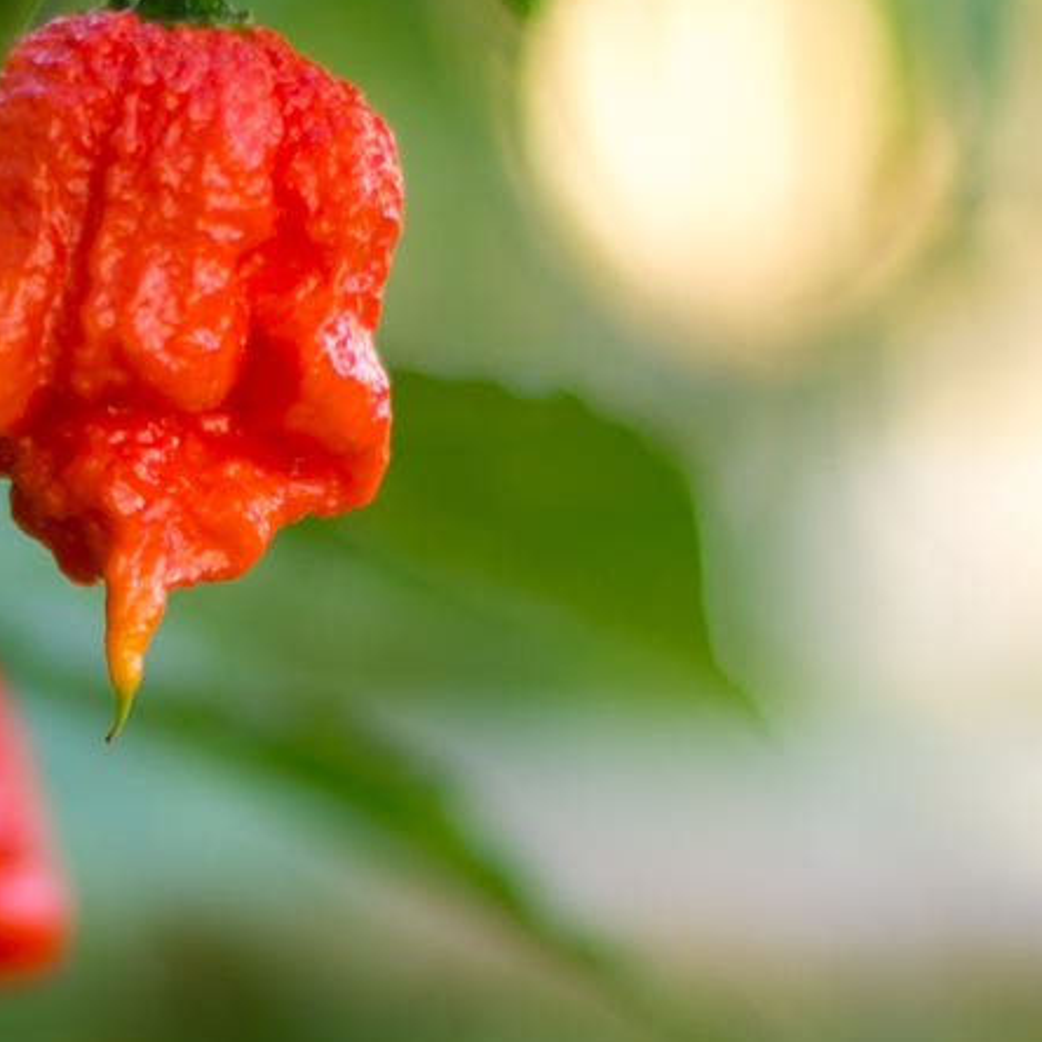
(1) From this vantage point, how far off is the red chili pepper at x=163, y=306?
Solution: 38.6 cm.
